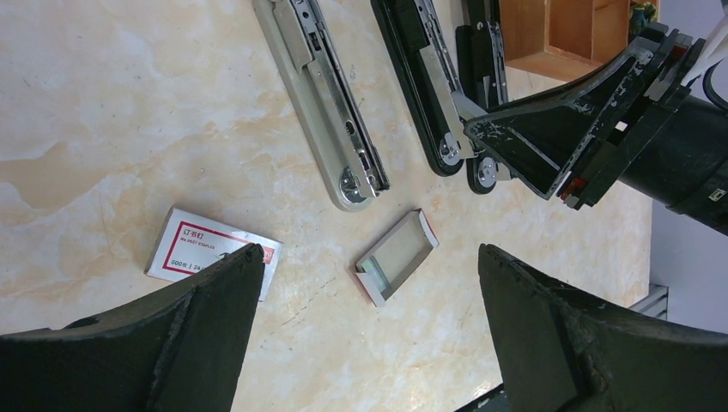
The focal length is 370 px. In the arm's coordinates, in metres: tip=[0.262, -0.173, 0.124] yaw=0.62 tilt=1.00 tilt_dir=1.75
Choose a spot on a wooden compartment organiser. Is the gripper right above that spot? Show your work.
Wooden compartment organiser: pixel (565, 34)
Spot straight below the gripper: (273, 235)
Gap right in the picture ≈ 0.311 m
Gap up in the picture ≈ 0.204 m
Picture right, in the arm's axes = (cos(yaw), sin(yaw)) = (cos(0.62), sin(0.62)) = (0.814, 0.581)
Picture up, in the arm's axes = (-sin(yaw), cos(yaw)) = (-0.581, 0.814)
Move = gap right × picture right + gap up × picture up = 0.311 × (0.814, 0.581) + 0.204 × (-0.581, 0.814) = (0.135, 0.347) m
Goal = tip + move = (0.262, -0.173) + (0.135, 0.347) = (0.397, 0.174) m
Distance to move = √(0.135² + 0.347²) = 0.372 m
Lined up (within 0.02 m)? 0.372 ≥ 0.02, so no
